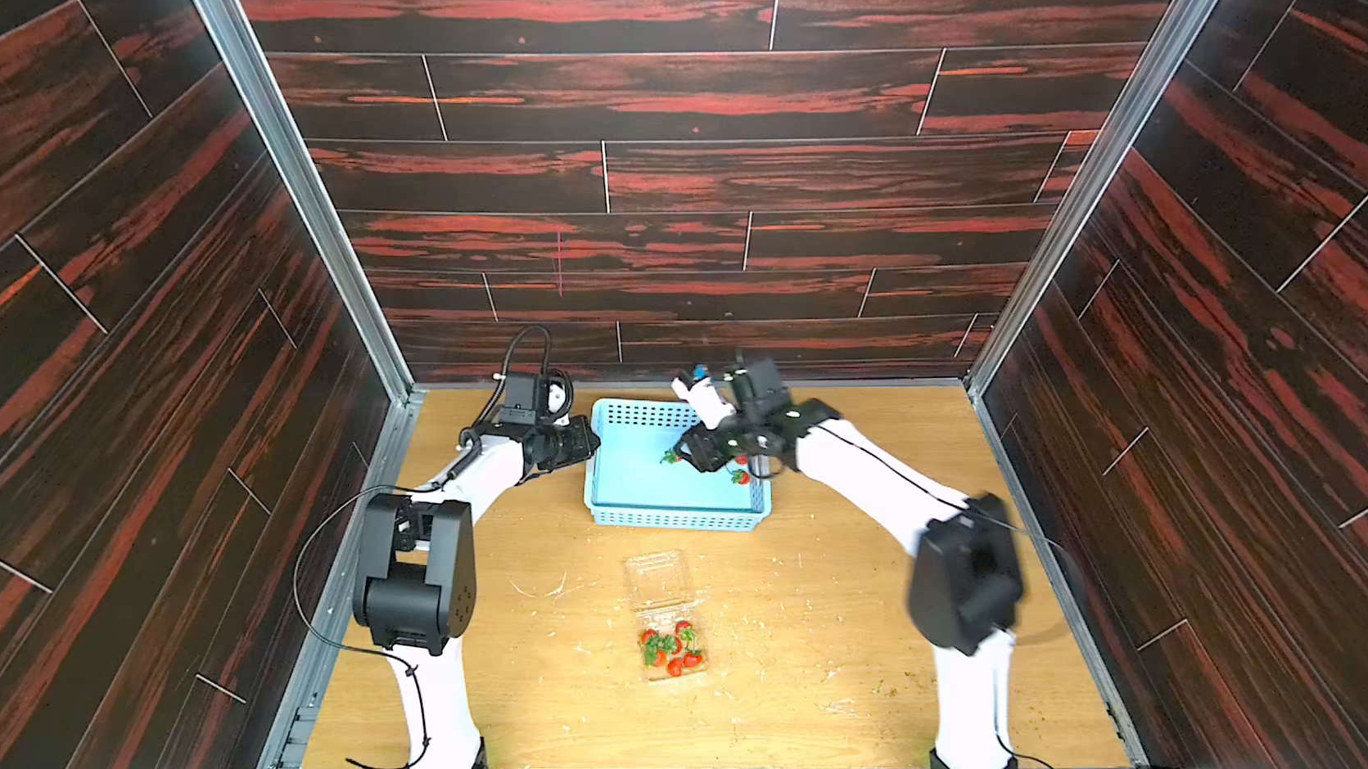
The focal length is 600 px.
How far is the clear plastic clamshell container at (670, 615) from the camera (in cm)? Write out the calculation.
Edges: (639, 622), (701, 608)
Real span ≈ 9.8 cm
Span in the image = sqrt((701 - 639)^2 + (622 - 608)^2) = 64 px
Depth = focal length * real span / span in the image = 600 * 9.8 / 64 = 91.9 cm
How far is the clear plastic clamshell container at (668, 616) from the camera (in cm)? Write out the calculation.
Edges: (653, 551), (683, 681)
Real span ≈ 20.5 cm
Span in the image = sqrt((683 - 653)^2 + (681 - 551)^2) = 133 px
Depth = focal length * real span / span in the image = 600 * 20.5 / 133 = 92.5 cm
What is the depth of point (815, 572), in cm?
98.1
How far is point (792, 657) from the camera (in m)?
0.882
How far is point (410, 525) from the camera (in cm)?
57.1
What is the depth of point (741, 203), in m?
0.940
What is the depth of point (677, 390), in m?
0.860
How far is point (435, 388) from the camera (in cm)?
125.8
